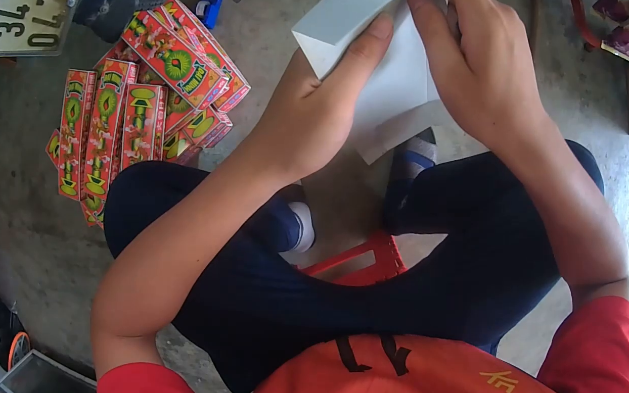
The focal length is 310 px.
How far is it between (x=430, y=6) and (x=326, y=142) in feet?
0.363

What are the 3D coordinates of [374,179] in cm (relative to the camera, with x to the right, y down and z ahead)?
(14.7, -4.0, 75.7)

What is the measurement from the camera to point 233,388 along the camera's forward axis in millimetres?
368

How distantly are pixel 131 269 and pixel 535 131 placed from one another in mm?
315

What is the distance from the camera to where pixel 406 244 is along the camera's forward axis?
77.8cm

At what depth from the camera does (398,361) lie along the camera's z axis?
0.272 metres

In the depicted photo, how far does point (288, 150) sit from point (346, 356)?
0.797 feet

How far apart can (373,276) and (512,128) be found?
1.513ft

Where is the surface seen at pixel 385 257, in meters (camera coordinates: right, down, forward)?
(0.145, 0.130, 0.630)

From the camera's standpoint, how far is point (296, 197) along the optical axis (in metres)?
0.680

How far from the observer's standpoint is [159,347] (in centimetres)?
84.6

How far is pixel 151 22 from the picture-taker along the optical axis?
498 millimetres

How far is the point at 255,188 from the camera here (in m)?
0.203

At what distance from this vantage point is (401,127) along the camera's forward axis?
38.0 cm

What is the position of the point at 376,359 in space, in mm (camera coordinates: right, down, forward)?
(61, 172, 289)

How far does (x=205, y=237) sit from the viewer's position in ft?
0.709
